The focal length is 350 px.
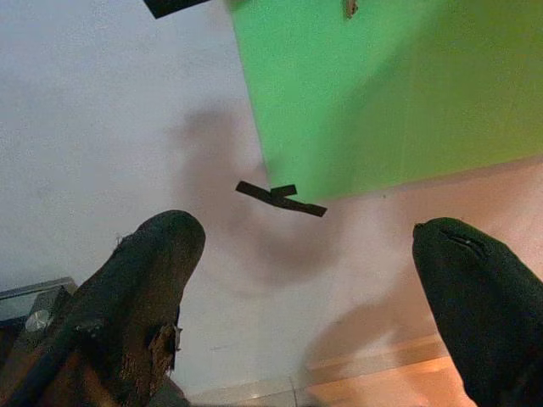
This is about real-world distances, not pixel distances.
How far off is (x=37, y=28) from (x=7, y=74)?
5.4cm

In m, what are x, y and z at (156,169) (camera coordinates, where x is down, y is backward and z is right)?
(-0.037, -0.385, -0.132)

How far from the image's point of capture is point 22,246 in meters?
0.435

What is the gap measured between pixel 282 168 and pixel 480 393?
0.343 m

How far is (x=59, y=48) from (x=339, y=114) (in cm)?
26.4

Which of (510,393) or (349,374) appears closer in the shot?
(510,393)

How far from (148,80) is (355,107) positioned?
207 millimetres

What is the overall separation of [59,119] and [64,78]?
45mm

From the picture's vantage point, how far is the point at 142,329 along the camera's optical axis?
6.6cm

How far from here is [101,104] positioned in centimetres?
33.0

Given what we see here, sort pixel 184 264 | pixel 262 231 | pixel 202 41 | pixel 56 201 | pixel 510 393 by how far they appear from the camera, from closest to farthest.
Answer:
pixel 510 393 → pixel 184 264 → pixel 202 41 → pixel 56 201 → pixel 262 231

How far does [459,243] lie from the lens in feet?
0.262

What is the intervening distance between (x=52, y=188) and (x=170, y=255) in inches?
14.97

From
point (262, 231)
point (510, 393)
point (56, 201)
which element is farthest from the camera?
point (262, 231)

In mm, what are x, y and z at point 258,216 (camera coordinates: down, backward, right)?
(19, -449, -22)

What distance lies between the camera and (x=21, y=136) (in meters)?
0.341

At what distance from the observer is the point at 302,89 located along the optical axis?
342mm

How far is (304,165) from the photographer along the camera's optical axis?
404mm

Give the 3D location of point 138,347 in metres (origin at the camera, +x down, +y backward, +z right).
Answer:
(0.027, -0.065, -0.026)

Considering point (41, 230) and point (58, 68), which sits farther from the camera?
point (41, 230)

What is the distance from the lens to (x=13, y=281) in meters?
0.474

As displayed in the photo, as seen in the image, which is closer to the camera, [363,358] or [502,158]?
[502,158]

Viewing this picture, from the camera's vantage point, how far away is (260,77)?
1.080 feet
